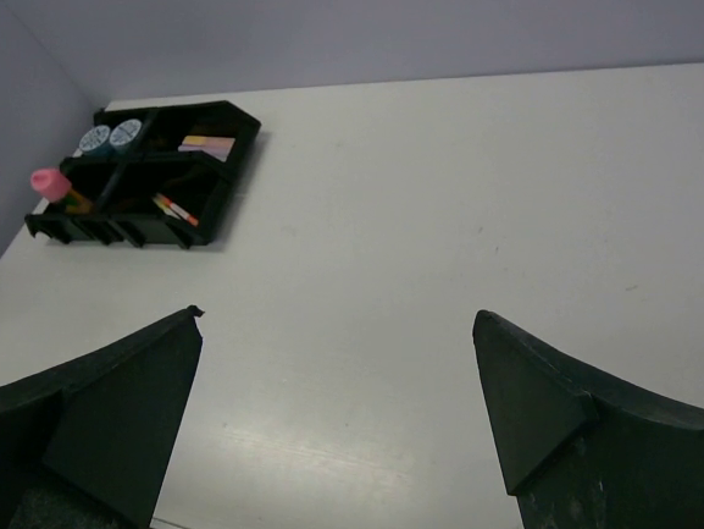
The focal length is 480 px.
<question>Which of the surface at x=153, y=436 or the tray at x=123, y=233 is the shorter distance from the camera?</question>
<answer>The surface at x=153, y=436.</answer>
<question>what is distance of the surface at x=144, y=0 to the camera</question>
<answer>78.9 cm.</answer>
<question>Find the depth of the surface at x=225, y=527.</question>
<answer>49.2 cm.</answer>
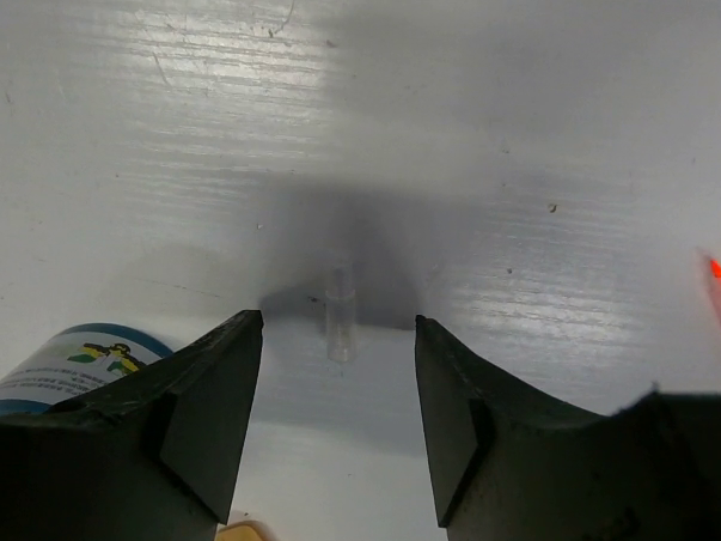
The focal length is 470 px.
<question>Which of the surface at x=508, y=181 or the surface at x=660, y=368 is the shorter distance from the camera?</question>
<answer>The surface at x=508, y=181.</answer>
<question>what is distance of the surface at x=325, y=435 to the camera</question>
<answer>17.5 cm.</answer>
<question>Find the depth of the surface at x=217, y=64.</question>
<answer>12.7 cm.</answer>
